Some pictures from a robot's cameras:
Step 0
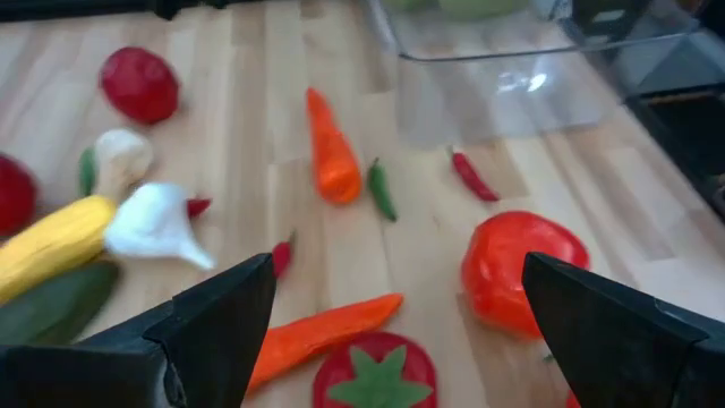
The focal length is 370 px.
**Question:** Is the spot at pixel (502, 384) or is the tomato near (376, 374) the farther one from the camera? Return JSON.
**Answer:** {"result": "spot at pixel (502, 384)"}

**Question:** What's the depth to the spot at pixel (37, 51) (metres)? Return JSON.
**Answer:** {"result_m": 0.432}

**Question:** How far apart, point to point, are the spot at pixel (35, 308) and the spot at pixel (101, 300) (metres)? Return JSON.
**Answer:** {"result_m": 0.034}

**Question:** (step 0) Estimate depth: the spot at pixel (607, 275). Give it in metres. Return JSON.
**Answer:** {"result_m": 0.270}

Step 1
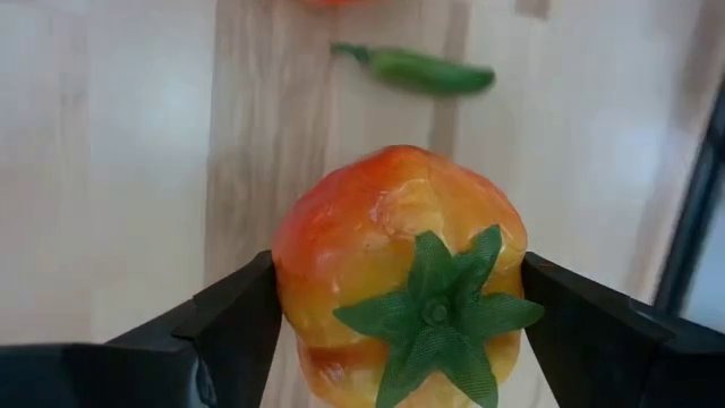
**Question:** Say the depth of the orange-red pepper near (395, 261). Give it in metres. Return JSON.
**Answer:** {"result_m": 0.083}

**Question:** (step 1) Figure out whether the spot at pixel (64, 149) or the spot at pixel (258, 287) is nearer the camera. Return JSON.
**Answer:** {"result": "spot at pixel (258, 287)"}

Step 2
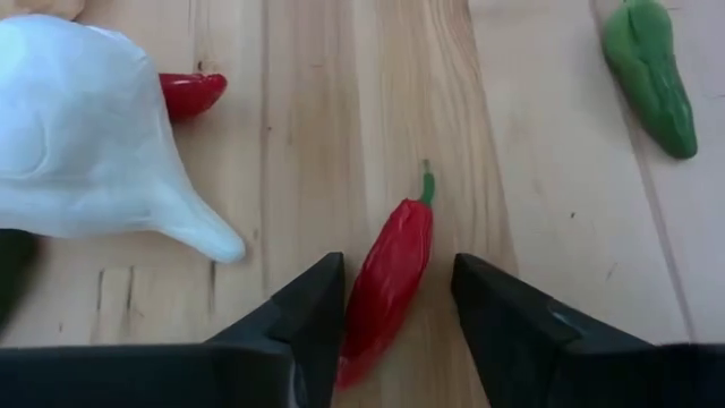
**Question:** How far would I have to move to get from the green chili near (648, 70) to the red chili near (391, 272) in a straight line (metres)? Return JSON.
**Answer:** {"result_m": 0.104}

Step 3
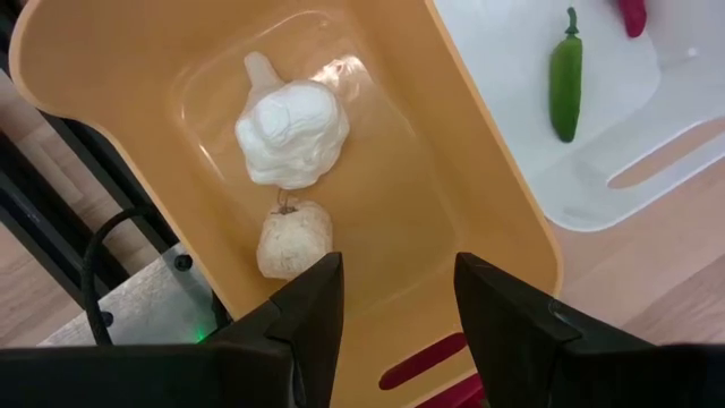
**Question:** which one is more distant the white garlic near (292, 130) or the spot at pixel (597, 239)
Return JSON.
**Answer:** {"result": "spot at pixel (597, 239)"}

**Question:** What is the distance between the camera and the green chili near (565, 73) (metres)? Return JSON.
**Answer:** {"result_m": 0.202}

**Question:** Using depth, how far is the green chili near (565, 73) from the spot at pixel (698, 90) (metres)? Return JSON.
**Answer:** {"result_m": 0.066}

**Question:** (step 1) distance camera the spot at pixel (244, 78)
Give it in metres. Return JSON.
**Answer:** {"result_m": 0.143}

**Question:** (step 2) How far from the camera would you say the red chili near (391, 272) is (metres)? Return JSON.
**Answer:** {"result_m": 0.099}

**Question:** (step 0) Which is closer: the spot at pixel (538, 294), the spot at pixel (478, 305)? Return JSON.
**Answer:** {"result": "spot at pixel (538, 294)"}

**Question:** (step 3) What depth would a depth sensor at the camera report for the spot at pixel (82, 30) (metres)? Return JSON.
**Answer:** {"result_m": 0.139}

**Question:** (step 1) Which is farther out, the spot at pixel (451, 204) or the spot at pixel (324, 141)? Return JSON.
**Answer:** {"result": "spot at pixel (324, 141)"}

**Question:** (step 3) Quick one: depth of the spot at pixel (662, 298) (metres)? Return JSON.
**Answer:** {"result_m": 0.240}

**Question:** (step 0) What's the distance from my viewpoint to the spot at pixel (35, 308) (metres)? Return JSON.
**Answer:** {"result_m": 0.228}

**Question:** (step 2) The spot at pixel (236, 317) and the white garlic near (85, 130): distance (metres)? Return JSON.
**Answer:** {"result_m": 0.063}

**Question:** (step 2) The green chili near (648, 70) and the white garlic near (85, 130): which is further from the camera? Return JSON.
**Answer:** {"result": "green chili"}

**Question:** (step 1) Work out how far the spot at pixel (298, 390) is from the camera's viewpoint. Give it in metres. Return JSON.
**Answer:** {"result_m": 0.177}

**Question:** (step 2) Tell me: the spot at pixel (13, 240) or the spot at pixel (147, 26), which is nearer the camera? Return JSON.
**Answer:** {"result": "spot at pixel (13, 240)"}

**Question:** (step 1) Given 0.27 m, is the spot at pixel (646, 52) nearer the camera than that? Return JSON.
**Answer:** {"result": true}

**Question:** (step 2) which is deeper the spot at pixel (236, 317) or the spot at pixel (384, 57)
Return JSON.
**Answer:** {"result": "spot at pixel (384, 57)"}

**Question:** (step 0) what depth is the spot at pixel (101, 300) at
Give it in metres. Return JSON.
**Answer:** {"result_m": 0.252}

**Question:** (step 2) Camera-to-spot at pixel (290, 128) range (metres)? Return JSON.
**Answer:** {"result_m": 0.126}

